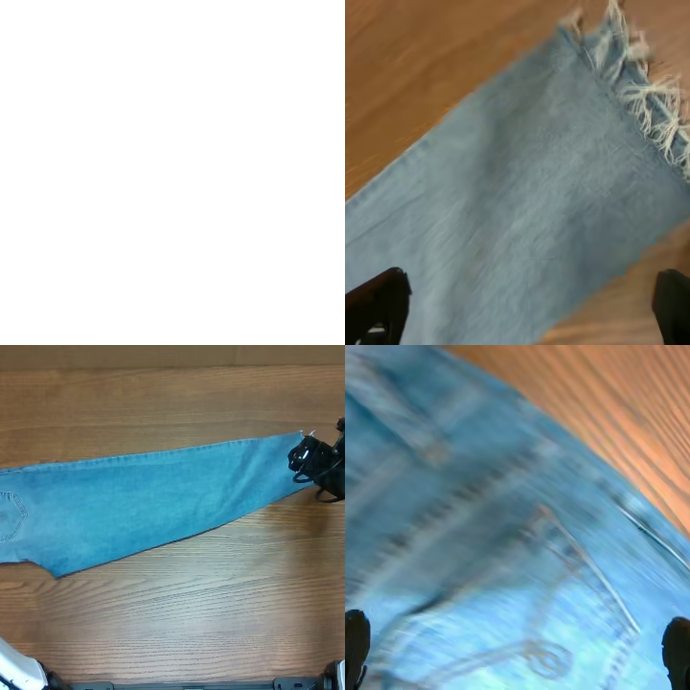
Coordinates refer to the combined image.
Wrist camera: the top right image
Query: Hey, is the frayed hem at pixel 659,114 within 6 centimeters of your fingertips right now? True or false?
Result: False.
